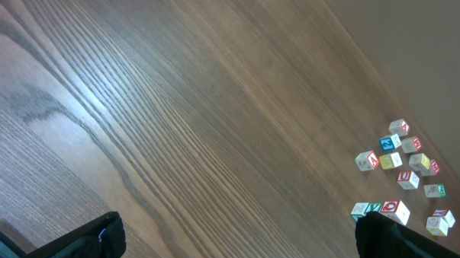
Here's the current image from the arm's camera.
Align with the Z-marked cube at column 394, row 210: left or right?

right

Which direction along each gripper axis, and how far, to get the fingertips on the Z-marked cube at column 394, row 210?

right: 25.1 centimetres / down: 22.0 centimetres / forward: 24.7 centimetres

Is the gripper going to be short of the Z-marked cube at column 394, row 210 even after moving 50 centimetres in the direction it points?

no

